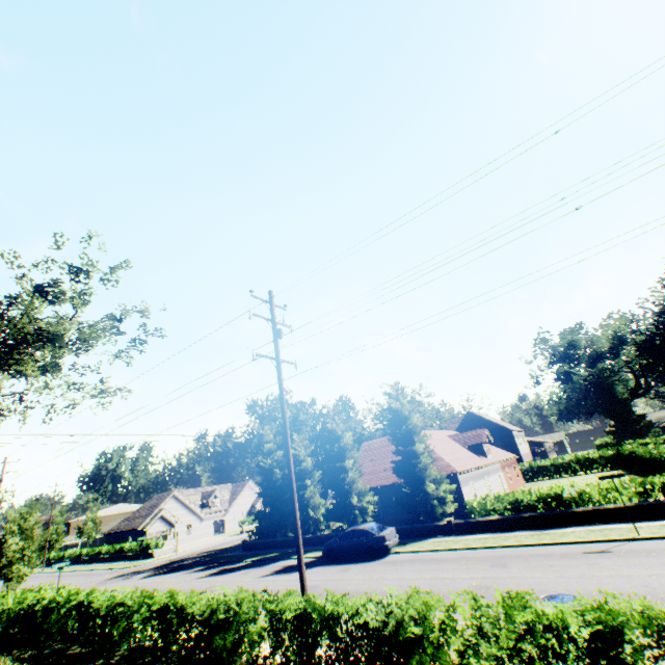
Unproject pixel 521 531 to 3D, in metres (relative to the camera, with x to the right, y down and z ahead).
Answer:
(10.46, 11.03, 18.44)

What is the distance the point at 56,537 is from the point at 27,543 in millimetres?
55224

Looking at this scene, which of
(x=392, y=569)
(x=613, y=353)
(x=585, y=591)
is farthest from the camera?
(x=613, y=353)

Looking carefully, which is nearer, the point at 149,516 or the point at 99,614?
the point at 99,614

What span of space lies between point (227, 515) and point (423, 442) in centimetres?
4744

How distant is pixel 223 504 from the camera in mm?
59281

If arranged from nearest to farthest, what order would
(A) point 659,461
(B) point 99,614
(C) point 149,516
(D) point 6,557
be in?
(B) point 99,614, (D) point 6,557, (A) point 659,461, (C) point 149,516

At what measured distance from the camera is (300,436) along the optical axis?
103 feet

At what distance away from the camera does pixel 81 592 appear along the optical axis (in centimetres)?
1509

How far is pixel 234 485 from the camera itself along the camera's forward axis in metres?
65.4

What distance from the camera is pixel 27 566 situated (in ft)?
69.9

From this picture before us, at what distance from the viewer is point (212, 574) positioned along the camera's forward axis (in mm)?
23422

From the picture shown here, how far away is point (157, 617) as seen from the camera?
11.1 m

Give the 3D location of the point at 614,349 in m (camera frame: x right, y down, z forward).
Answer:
(55.04, 3.35, 64.88)

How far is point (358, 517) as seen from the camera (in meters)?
25.2

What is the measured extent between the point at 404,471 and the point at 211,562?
726 inches

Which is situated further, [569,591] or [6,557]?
[6,557]

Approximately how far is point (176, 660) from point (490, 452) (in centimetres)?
3763

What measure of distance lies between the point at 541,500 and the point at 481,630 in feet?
56.2

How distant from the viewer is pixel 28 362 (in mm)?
16328

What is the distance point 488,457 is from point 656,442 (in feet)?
112

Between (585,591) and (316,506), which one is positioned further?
(316,506)

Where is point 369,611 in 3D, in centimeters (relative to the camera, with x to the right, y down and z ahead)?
(77, 581, 693)
